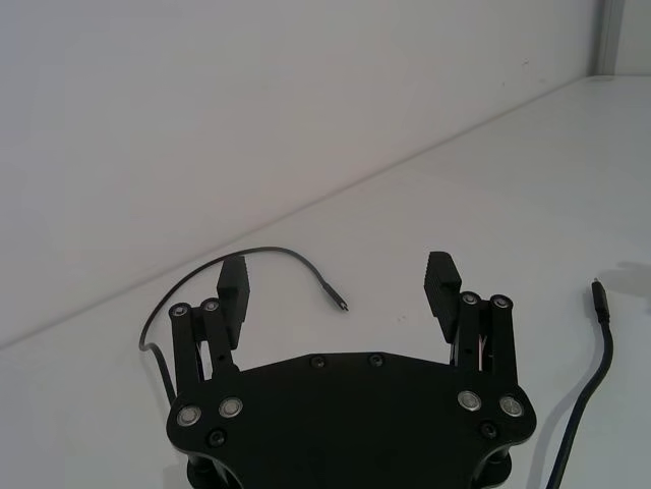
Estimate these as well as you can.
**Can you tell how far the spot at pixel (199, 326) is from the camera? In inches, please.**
It's about 5.7 in away.

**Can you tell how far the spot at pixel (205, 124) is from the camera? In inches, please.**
It's about 18.7 in away.

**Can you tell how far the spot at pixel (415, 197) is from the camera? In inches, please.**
It's about 20.3 in away.

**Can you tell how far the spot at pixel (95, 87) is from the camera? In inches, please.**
It's about 15.8 in away.

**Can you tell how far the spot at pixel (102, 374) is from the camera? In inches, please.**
It's about 15.1 in away.

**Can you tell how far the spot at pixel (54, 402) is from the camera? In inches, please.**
It's about 14.4 in away.

